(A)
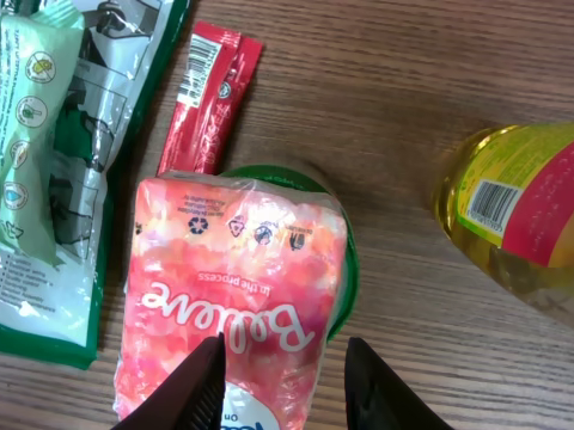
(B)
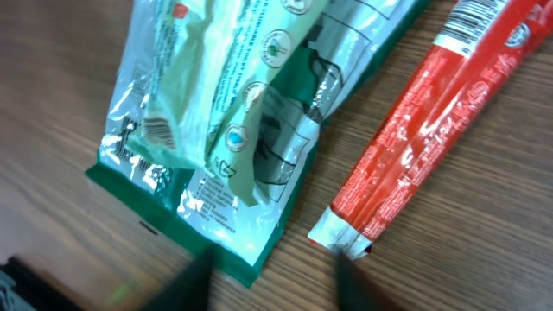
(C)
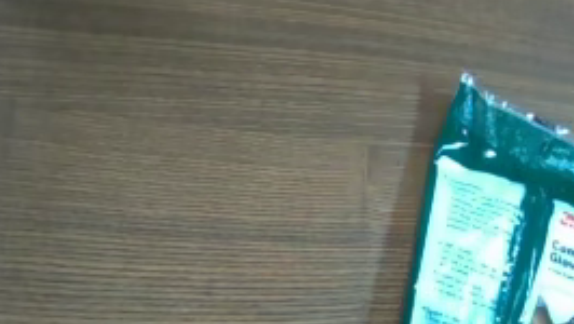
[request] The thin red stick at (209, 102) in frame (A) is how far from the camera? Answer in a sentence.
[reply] It's about 7.3 in away.
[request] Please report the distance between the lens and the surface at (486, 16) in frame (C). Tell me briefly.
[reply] Somewhere near 15.4 in.
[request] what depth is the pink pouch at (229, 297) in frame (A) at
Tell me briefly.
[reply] Looks like 3.8 in.
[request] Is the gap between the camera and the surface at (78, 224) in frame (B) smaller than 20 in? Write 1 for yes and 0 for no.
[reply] 1
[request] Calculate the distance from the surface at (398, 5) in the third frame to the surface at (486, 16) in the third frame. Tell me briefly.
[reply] Close to 2.2 in.
